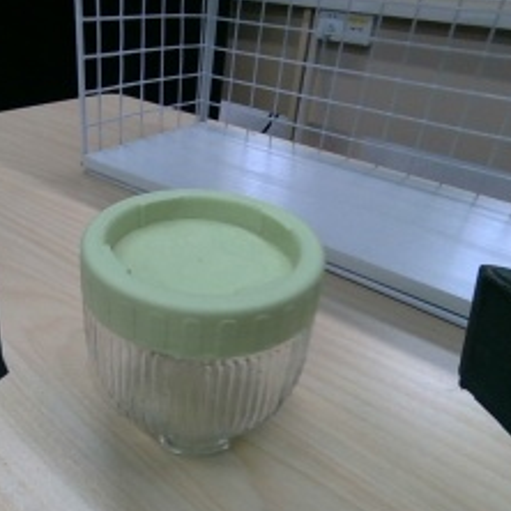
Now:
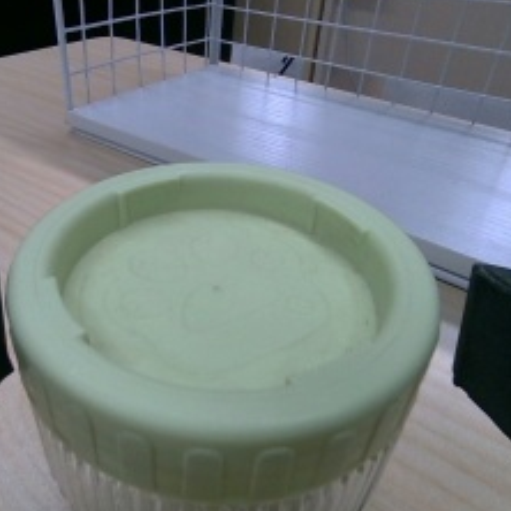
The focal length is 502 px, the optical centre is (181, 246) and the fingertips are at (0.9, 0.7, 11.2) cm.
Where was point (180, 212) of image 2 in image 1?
[179, 220]
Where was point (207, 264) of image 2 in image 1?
[195, 247]
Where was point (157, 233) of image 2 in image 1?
[164, 227]
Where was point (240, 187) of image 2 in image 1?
[217, 205]
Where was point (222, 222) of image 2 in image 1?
[205, 226]
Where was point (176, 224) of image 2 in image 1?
[176, 226]
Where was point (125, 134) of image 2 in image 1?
[129, 175]
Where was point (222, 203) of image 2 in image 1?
[205, 215]
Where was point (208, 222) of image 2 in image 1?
[196, 225]
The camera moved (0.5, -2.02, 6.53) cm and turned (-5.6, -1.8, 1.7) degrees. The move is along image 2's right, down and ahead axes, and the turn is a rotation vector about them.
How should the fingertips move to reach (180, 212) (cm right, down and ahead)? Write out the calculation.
Match in image 1: (179, 220)
Lens distortion: small
Corrected for the turn = (179, 220) rotated by (5.6, 1.8, -1.7) degrees = (193, 170)
Disparity in y = 170 - 212 = -42 px
Pixels from centre = 170 - 246 = -76 px
Depth = (focal length * move down - pixels from centre * move ahead) / disparity = (502 * (-2.02) - (-76) * 6.53) / (-42) = (-1014.04 - (-496.28)) / (-42) = -517.76 / (-42) = 12.3 cm
Right of the camera = (x - centre x) * depth / focal length = (180 - 181) * 12.3 / 502 = 0.0 cm
Down from the camera = (y - centre y) * depth / focal length = (212 - 246) * 12.3 / 502 = -0.8 cm
Offset = (right, down, depth) - fingertips = (0.0, -0.8, 12.3) - (0.9, 0.7, 11.2) = (-0.9, -1.5, 1.1) cm
Would the fingertips close on that exact spot? maybe
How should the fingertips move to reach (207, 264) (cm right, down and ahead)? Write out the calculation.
Match in image 1: (195, 247)
Lens distortion: small
Corrected for the turn = (195, 247) rotated by (5.6, 1.8, -1.7) degrees = (210, 197)
Disparity in y = 197 - 264 = -67 px
Pixels from centre = 197 - 246 = -49 px
Depth = (focal length * move down - pixels from centre * move ahead) / disparity = (502 * (-2.02) - (-49) * 6.53) / (-67) = (-1014.04 - (-319.97)) / (-67) = -694.07 / (-67) = 10.4 cm
Right of the camera = (x - centre x) * depth / focal length = (207 - 181) * 10.4 / 502 = 0.5 cm
Down from the camera = (y - centre y) * depth / focal length = (264 - 246) * 10.4 / 502 = 0.4 cm
Offset = (right, down, depth) - fingertips = (0.5, 0.4, 10.4) - (0.9, 0.7, 11.2) = (-0.4, -0.3, -0.8) cm
Would the fingertips close on that exact spot? yes
